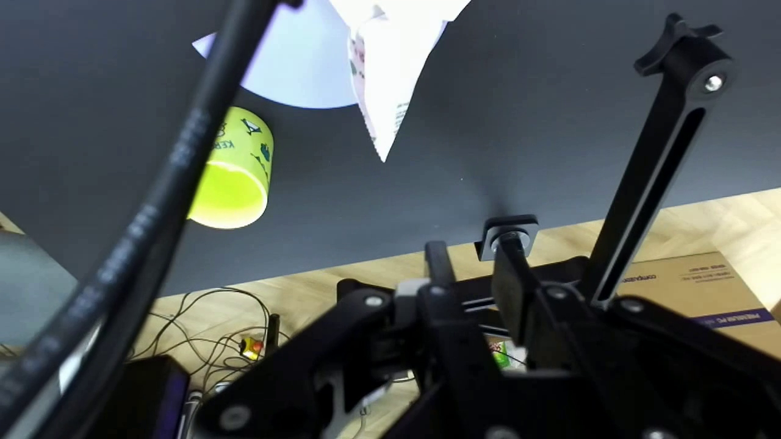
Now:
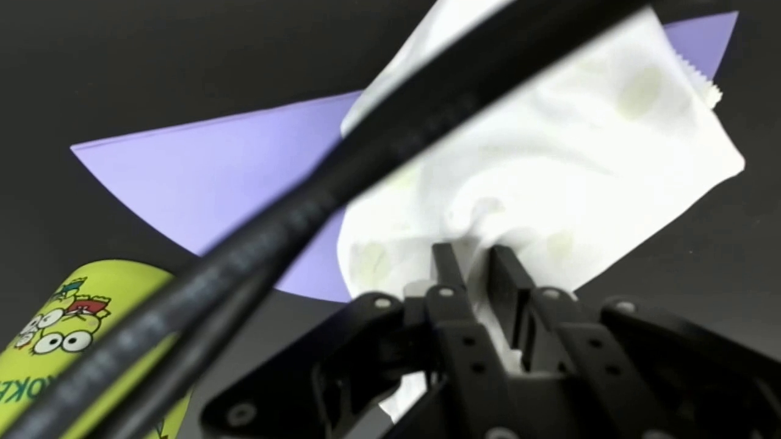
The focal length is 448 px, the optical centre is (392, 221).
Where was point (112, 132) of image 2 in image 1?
[209, 31]
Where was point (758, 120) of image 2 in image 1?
out of view
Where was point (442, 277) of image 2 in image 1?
on the gripper
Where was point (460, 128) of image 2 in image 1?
out of view
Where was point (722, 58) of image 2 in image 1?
out of view
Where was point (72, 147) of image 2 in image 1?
[193, 43]
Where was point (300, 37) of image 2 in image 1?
out of view
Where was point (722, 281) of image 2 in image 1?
[518, 50]
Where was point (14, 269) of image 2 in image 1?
[166, 125]
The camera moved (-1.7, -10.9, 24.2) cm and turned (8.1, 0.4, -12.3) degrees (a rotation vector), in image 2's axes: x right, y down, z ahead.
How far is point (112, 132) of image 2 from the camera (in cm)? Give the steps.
Same point in image 1: (209, 31)
Lens distortion: small
Corrected for the turn = (209, 31) rotated by (-8.1, -0.4, 12.3) degrees = (251, 69)
Parallax in x = 251 - 112 = 139 px
Pixels from centre = 251 - 392 = -141 px
Depth = (focal length * move right - pixels from centre * move ahead) / parallax = (448 * (-1.7) - (-141) * 24.2) / 139 = (-761.6 - (-3412.2)) / 139 = 2650.6 / 139 = 19.1 cm
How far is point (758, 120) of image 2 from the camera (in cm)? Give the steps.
Same point in image 1: out of view, so can't triangulate
Estimated depth ≈ 17.5 cm
